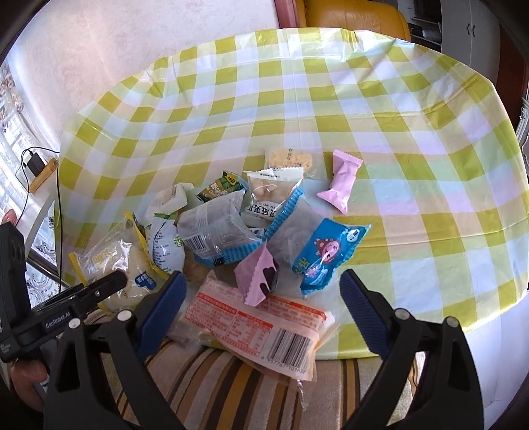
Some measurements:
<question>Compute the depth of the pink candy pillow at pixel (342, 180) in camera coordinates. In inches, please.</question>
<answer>approx. 8.1 inches</answer>
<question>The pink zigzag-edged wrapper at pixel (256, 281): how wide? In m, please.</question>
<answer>approx. 0.027 meters</answer>
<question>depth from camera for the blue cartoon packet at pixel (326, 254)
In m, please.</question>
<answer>approx. 0.146 meters</answer>
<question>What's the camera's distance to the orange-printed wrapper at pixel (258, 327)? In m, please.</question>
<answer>approx. 0.116 meters</answer>
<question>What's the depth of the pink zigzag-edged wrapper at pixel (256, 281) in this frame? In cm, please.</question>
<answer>approx. 11.2 centimeters</answer>
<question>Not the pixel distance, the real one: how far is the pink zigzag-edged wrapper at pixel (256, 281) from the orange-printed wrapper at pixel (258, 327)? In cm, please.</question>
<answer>approx. 3.3 centimeters</answer>
